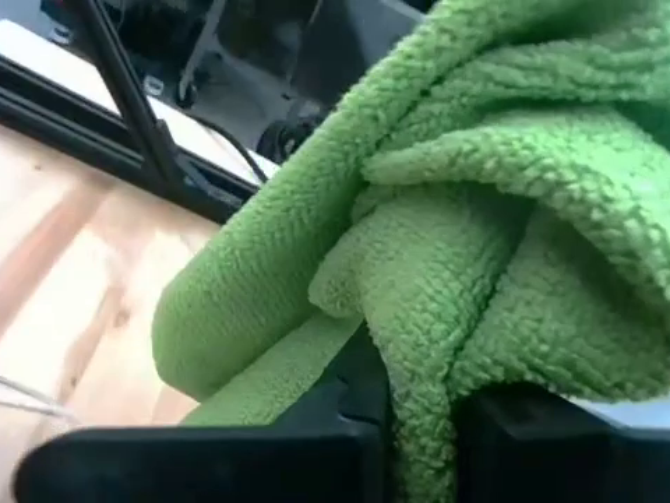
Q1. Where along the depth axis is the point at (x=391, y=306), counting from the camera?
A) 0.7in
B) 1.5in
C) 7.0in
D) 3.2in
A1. D) 3.2in

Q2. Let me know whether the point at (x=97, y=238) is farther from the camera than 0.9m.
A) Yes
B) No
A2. B) No

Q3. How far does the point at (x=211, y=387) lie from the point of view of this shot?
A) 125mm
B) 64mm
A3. A) 125mm

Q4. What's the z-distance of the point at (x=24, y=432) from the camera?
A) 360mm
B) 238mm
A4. B) 238mm

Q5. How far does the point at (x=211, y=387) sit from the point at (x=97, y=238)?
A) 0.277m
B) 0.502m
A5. A) 0.277m

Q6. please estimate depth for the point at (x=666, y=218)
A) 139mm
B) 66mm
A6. B) 66mm

